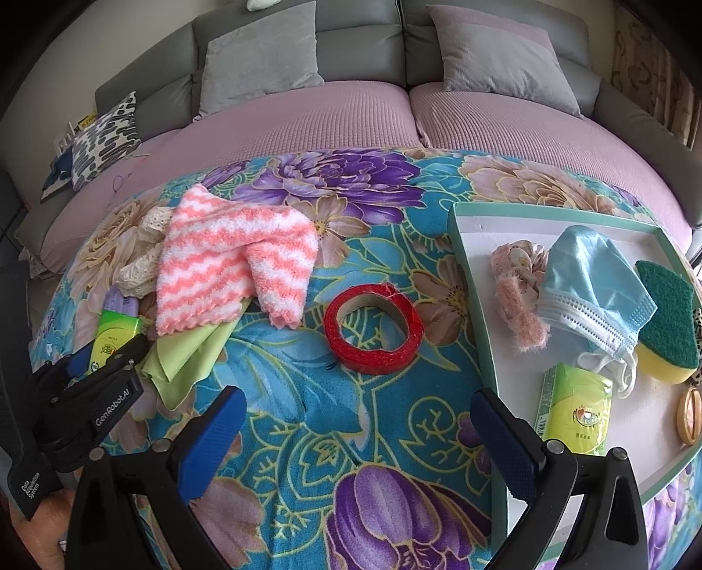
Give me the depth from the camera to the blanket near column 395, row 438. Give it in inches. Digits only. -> 5.2
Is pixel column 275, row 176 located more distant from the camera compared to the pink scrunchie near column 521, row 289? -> yes
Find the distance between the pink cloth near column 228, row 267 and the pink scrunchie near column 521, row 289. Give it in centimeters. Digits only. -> 19.4
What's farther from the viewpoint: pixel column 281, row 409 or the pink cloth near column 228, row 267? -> pink cloth near column 228, row 267
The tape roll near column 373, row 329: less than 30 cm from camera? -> yes
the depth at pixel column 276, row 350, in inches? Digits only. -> 6.4
